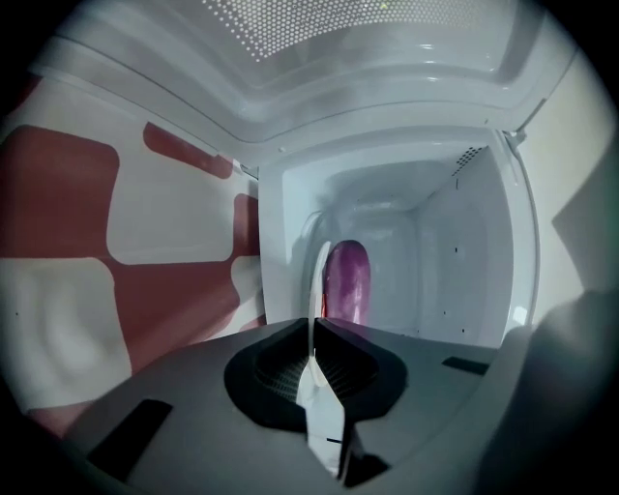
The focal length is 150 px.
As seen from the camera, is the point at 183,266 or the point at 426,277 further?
the point at 426,277

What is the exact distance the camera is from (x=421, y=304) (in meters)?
0.262

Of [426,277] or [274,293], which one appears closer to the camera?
[274,293]

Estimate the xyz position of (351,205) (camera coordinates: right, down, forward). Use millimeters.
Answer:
(86, -85, 291)

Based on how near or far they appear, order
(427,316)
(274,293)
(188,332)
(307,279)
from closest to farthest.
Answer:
(188,332) → (274,293) → (307,279) → (427,316)

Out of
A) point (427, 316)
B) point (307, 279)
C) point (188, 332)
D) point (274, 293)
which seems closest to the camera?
point (188, 332)

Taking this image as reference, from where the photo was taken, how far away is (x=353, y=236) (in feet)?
1.108

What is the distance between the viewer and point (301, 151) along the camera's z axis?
100mm

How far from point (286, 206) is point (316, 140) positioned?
2.16 inches

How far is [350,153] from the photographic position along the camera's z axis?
0.324ft

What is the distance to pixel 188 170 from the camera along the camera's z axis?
7.6 cm

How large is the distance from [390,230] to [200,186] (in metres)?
0.341

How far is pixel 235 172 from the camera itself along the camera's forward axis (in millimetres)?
117

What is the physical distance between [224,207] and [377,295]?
13.38 inches

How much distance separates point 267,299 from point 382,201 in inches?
10.87

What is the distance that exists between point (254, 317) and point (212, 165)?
137mm

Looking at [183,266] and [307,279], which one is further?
[307,279]

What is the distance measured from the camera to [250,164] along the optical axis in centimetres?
11.2

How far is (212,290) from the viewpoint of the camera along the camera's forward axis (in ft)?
0.300

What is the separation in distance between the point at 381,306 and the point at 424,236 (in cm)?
18.3

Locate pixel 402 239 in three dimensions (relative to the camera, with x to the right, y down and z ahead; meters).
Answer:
(0.206, -0.015, 0.294)

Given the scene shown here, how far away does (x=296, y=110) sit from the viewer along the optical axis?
0.220 ft

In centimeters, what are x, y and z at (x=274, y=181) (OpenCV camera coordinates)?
(-3.0, -5.4, 11.4)
